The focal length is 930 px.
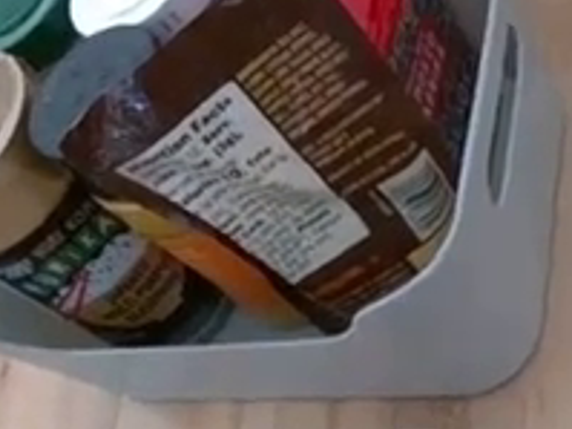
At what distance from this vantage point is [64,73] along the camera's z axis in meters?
0.277

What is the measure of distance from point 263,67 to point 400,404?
0.390 ft

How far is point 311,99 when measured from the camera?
0.837 ft

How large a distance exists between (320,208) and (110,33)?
74 mm

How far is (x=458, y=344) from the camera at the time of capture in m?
0.257

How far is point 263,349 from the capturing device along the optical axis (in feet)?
0.904

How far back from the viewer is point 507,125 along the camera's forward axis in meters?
0.264

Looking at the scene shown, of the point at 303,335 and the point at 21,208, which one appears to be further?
the point at 303,335

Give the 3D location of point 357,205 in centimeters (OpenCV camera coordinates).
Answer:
(2.1, -0.2, 27.3)

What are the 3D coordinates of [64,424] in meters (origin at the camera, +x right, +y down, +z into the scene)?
(-0.084, 0.083, 0.381)

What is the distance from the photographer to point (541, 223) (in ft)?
0.949

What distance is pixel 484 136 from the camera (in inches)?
9.44

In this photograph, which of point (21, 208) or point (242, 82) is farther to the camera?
point (21, 208)

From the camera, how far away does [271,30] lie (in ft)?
0.811

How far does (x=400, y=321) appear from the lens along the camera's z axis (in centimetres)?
23.6

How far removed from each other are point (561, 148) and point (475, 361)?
9.2cm

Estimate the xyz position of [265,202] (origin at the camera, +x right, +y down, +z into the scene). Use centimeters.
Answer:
(-0.4, -0.3, 26.9)

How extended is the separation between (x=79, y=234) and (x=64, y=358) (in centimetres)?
4.2

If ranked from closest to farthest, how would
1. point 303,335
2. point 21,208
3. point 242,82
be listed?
1. point 242,82
2. point 21,208
3. point 303,335

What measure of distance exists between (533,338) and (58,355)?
15.0cm

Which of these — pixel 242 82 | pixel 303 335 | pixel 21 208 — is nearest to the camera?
pixel 242 82

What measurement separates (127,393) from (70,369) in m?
0.030
